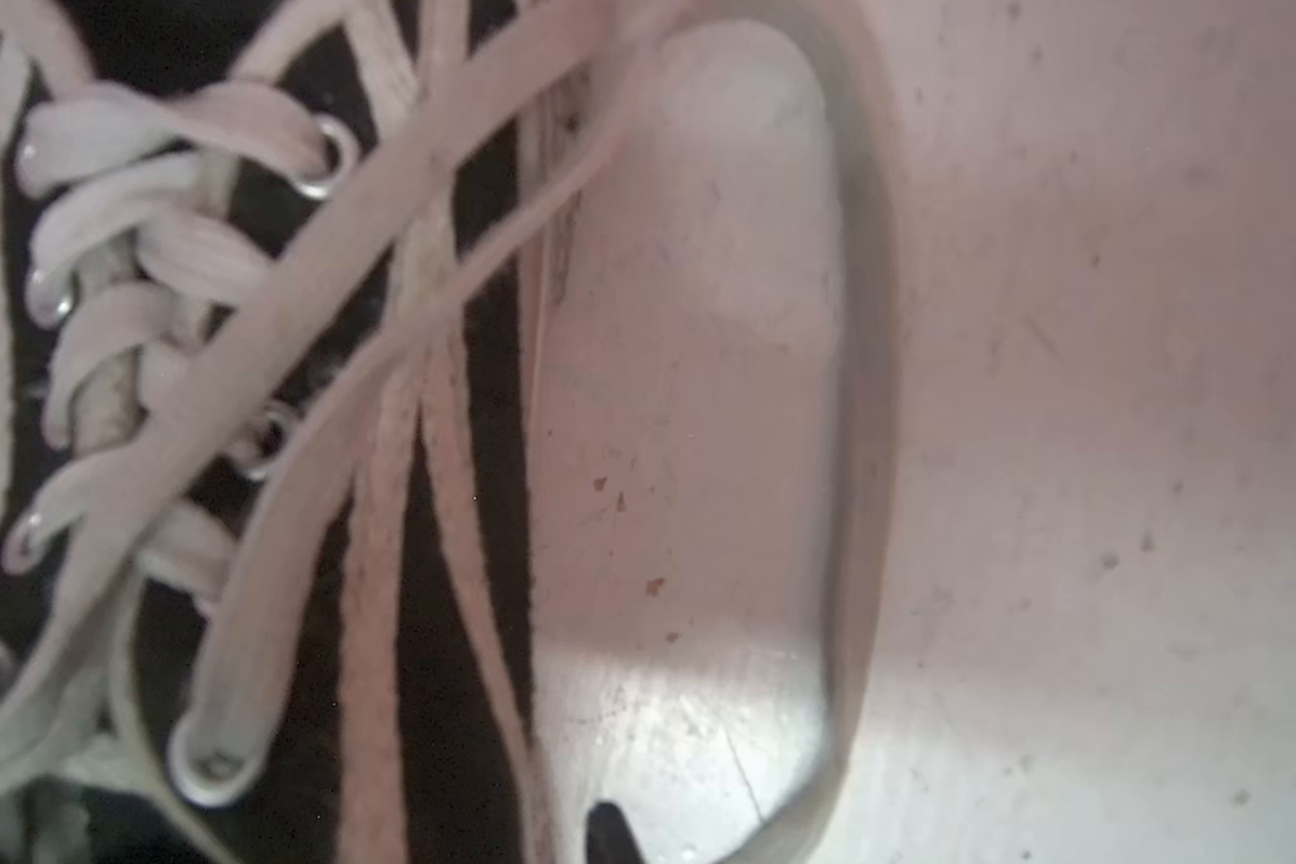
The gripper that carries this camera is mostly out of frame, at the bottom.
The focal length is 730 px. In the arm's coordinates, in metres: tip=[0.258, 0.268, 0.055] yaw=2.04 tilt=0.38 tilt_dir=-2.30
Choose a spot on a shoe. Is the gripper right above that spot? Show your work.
Shoe: at (284, 29)
Going straight down, the gripper lands at: (585, 686)
Error right in the image ≈ -0.032 m
Error up in the image ≈ 0.095 m
Image right, in the arm's axes = (cos(yaw), sin(yaw)) = (cos(2.04), sin(2.04)) = (-0.452, 0.892)
Image up, in the arm's axes = (-sin(yaw), cos(yaw)) = (-0.892, -0.452)
Move = error right × image right + error up × image up = -0.032 × (-0.452, 0.892) + 0.095 × (-0.892, -0.452) = (-0.070, -0.071) m
Goal = tip + move = (0.258, 0.268) + (-0.070, -0.071) = (0.188, 0.197) m
Length of the move = √((-0.070)² + (-0.071)²) = 0.100 m
Lined up (within 0.02 m)? 0.100 ≥ 0.02, so no
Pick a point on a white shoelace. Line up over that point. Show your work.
White shoelace: at (125, 511)
Going straight down, the gripper lands at: (585, 686)
Error right in the image ≈ -0.046 m
Error up in the image ≈ 0.044 m
Image right, in the arm's axes = (cos(yaw), sin(yaw)) = (cos(2.04), sin(2.04)) = (-0.452, 0.892)
Image up, in the arm's axes = (-sin(yaw), cos(yaw)) = (-0.892, -0.452)
Move = error right × image right + error up × image up = -0.046 × (-0.452, 0.892) + 0.044 × (-0.892, -0.452) = (-0.018, -0.061) m
Goal = tip + move = (0.258, 0.268) + (-0.018, -0.061) = (0.240, 0.207) m
Length of the move = √((-0.018)² + (-0.061)²) = 0.064 m
Lined up before the move (within 0.02 m)? 0.064 ≥ 0.02, so no
